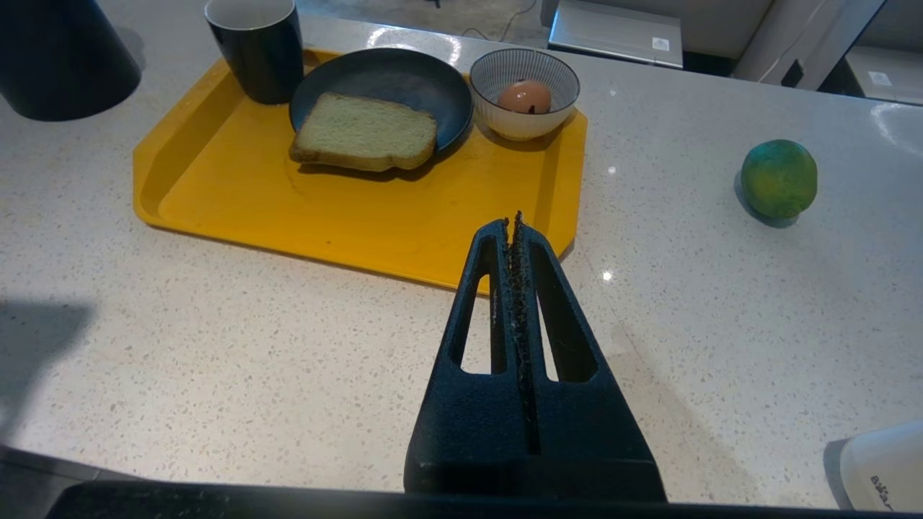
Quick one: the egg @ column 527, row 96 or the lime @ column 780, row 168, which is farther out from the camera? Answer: egg
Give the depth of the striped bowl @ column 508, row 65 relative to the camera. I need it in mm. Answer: 510
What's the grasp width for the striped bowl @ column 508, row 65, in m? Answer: 0.112
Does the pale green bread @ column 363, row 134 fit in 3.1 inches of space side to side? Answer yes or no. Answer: no
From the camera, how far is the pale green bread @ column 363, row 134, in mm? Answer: 464
